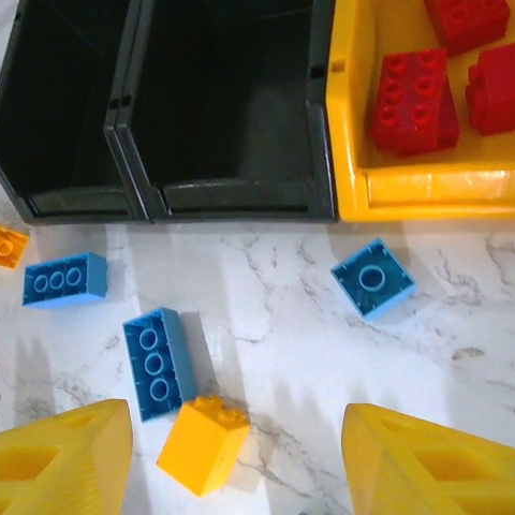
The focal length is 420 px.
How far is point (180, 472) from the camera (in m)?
0.225
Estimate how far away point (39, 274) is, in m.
0.327
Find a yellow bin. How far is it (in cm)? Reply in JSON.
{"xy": [450, 188], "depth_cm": 19.7}
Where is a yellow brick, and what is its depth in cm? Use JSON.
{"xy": [203, 443], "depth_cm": 22.4}
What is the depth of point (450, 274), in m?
0.225
